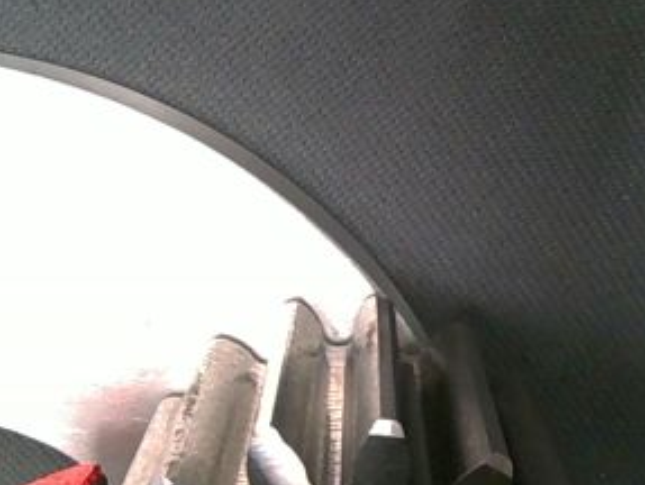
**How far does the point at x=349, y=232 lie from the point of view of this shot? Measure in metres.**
roughly 0.104 m

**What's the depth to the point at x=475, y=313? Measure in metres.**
roughly 0.108 m

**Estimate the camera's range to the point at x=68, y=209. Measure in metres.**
roughly 0.098 m

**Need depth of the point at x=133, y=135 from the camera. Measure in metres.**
roughly 0.096 m

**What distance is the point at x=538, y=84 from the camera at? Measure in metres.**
roughly 0.099 m

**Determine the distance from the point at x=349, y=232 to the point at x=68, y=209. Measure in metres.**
roughly 0.031 m

